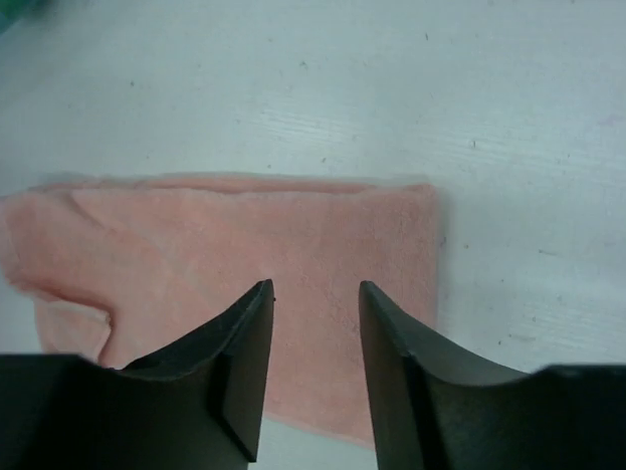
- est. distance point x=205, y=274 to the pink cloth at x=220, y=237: 0.037m
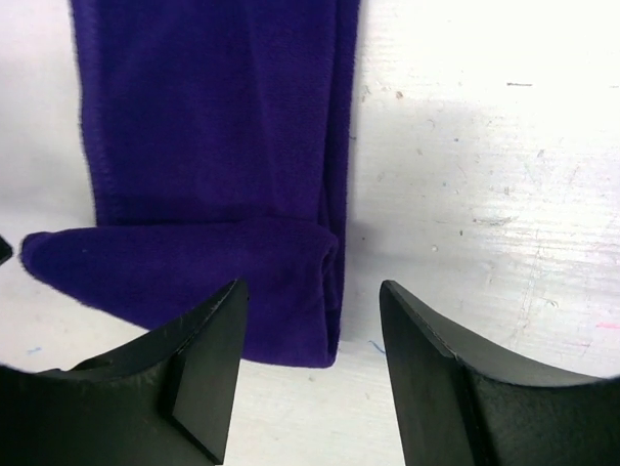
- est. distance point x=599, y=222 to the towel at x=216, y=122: 0.180m
